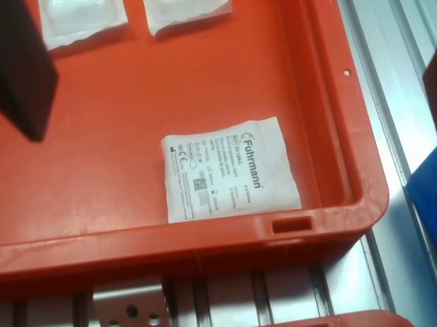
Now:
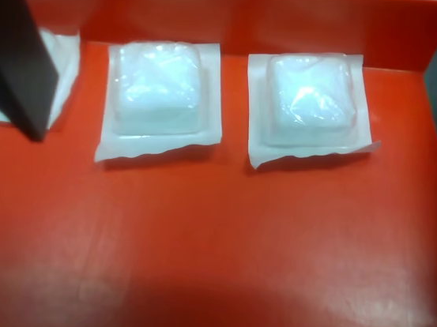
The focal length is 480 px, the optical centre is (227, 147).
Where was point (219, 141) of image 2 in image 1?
[126, 23]
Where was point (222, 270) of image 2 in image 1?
[145, 102]
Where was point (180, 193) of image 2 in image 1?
[107, 63]
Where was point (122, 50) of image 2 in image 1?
out of view
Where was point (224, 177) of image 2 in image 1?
[136, 48]
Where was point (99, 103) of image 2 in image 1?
[36, 19]
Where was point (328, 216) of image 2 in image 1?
[208, 57]
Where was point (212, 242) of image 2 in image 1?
[135, 87]
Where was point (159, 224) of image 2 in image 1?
[97, 85]
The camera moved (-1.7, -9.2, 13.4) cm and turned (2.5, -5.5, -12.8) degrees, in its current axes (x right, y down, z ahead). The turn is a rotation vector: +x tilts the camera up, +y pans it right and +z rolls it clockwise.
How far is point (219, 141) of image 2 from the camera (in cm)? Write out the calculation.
In image 1: (126, 23)
Lens distortion: small
Without the rotation = (126, 23) rotated by (-2.5, 5.5, 12.8) degrees = (201, 33)
Shift in y = 33 − 141 = -108 px
Pixels from centre = 33 − 147 = -114 px
Depth = (focal length × move down − pixels from centre × move ahead) ÷ shift = (480 × (-9.2) − (-114) × 13.4) ÷ (-108) = (-4416 − (-1527.6)) ÷ (-108) = -2888.4 ÷ (-108) = 26.7 cm
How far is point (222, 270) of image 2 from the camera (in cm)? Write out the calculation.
In image 1: (145, 102)
Lens distortion: small
Without the rotation = (145, 102) rotated by (-2.5, 5.5, 12.8) degrees = (201, 112)
Shift in y = 112 − 270 = -158 px
Pixels from centre = 112 − 147 = -35 px
Depth = (focal length × move down − pixels from centre × move ahead) ÷ shift = (480 × (-9.2) − (-35) × 13.4) ÷ (-158) = (-4416 − (-469)) ÷ (-158) = -3947 ÷ (-158) = 25.0 cm
